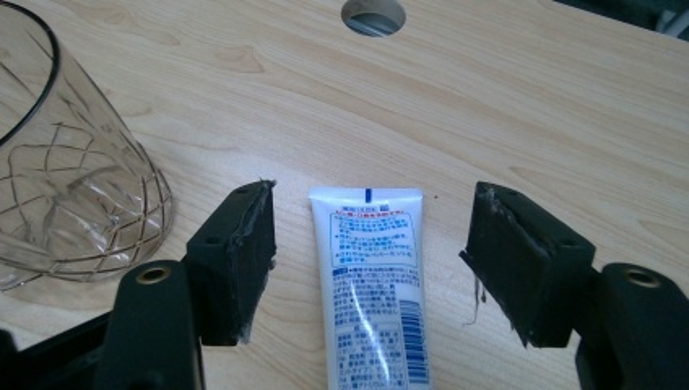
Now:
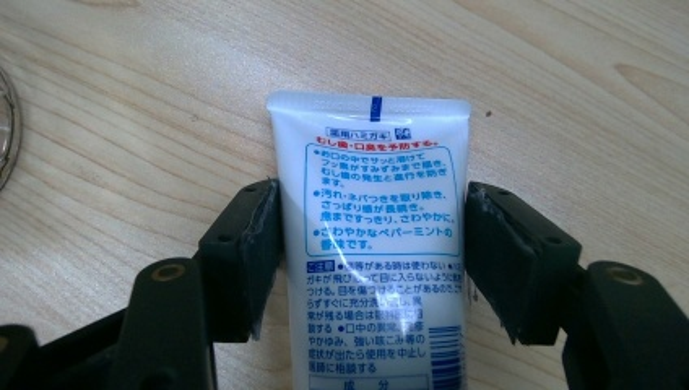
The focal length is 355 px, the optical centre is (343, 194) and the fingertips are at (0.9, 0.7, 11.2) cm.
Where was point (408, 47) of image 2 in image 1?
[386, 163]
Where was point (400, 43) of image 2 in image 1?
[381, 161]
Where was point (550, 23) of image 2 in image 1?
[467, 147]
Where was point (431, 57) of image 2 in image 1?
[399, 168]
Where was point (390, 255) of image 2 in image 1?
[377, 264]
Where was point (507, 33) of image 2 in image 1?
[443, 153]
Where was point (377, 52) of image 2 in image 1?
[368, 167]
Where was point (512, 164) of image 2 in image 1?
[452, 224]
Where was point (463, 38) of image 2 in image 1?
[418, 157]
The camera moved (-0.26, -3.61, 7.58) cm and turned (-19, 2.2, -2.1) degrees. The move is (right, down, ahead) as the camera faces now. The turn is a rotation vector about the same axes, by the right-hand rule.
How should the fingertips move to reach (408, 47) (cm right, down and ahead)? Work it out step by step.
In image 1: (386, 163)
Lens distortion: small
Corrected for the turn = (386, 163) rotated by (19, -2.2, 2.1) degrees = (379, 38)
Disparity in x = 379 - 408 = -29 px
Pixels from centre = 379 - 343 = 36 px
Depth = (focal length × move right - pixels from centre × move ahead) / disparity = (355 × (-0.26) - 36 × 7.58) / (-29) = (-92.3 - 272.88) / (-29) = -365.18 / (-29) = 12.6 cm
Right of the camera = (x - centre x) × depth / focal length = (408 - 343) × 12.6 / 355 = 2.3 cm
Down from the camera = (y - centre y) × depth / focal length = (47 - 194) × 12.6 / 355 = -5.2 cm
From the fingertips = (right, down, depth) - fingertips = (2.3, -5.2, 12.6) - (0.9, 0.7, 11.2) = (1.4, -5.9, 1.4) cm
Would the fingertips close on that exact spot? no
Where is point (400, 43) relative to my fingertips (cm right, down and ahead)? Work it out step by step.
In image 1: (381, 161)
Lens distortion: small
Corrected for the turn = (381, 161) rotated by (19, -2.2, 2.1) degrees = (374, 35)
Disparity in x = 374 - 400 = -26 px
Pixels from centre = 374 - 343 = 31 px
Depth = (focal length × move right - pixels from centre × move ahead) / disparity = (355 × (-0.26) - 31 × 7.58) / (-26) = (-92.3 - 234.98) / (-26) = -327.28 / (-26) = 12.6 cm
Right of the camera = (x - centre x) × depth / focal length = (400 - 343) × 12.6 / 355 = 2.0 cm
Down from the camera = (y - centre y) × depth / focal length = (43 - 194) × 12.6 / 355 = -5.4 cm
From the fingertips = (right, down, depth) - fingertips = (2.0, -5.4, 12.6) - (0.9, 0.7, 11.2) = (1.1, -6.1, 1.4) cm
Would the fingertips close on that exact spot? no
